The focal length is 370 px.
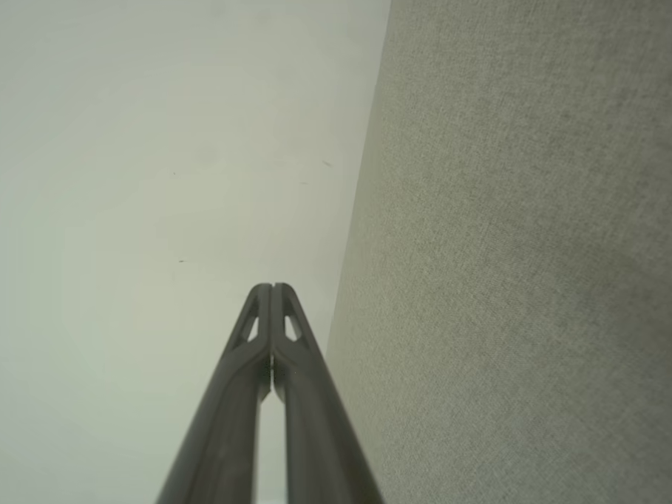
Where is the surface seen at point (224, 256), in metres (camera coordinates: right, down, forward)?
(-0.182, 0.008, 0.578)

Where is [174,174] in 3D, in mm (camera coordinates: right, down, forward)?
(-233, -114, 502)

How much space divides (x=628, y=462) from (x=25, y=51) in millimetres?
626

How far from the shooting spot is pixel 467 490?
8.13 inches

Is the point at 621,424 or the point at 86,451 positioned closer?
the point at 621,424

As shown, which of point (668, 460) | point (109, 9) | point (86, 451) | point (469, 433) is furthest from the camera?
point (86, 451)

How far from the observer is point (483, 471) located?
0.646ft

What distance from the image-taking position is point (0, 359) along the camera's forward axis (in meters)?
0.528

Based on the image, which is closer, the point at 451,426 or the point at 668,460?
the point at 668,460

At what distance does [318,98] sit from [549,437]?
457 mm

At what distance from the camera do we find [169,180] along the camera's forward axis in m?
0.503

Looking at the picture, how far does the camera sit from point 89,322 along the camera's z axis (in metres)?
0.557

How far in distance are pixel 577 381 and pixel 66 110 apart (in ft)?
1.874

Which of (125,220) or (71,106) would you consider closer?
(71,106)

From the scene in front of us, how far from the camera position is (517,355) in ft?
0.589

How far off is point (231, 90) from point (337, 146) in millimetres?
166

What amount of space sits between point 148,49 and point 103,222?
25.2cm

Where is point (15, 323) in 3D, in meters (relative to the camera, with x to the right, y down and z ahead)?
(-0.517, 0.116, 0.515)

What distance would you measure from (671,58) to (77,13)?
54.1 cm

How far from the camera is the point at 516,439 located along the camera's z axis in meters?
0.179

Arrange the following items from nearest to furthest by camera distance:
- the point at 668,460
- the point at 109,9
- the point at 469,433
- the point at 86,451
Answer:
the point at 668,460, the point at 469,433, the point at 109,9, the point at 86,451

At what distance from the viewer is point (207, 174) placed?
0.514 meters

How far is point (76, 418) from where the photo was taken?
0.615m
